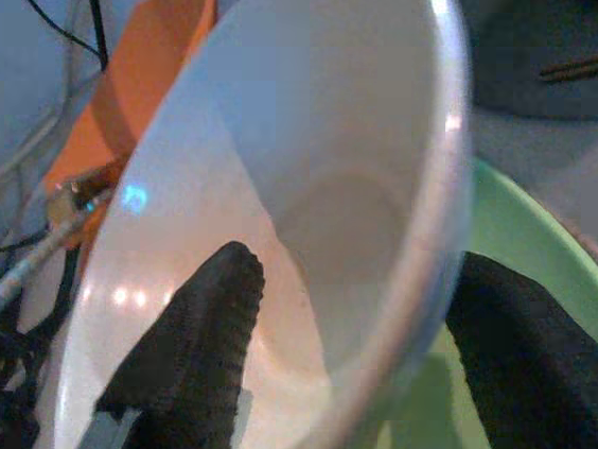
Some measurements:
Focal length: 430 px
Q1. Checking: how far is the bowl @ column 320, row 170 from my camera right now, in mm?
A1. Approx. 152 mm.

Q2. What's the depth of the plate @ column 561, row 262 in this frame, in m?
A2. Approx. 0.097 m.

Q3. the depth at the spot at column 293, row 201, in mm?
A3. Approx. 158 mm.

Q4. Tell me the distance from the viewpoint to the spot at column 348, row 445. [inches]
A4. Approx. 2.4 in.

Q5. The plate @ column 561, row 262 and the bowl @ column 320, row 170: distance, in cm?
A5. Approx. 8.2 cm.

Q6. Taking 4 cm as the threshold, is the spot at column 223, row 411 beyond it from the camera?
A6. Yep.

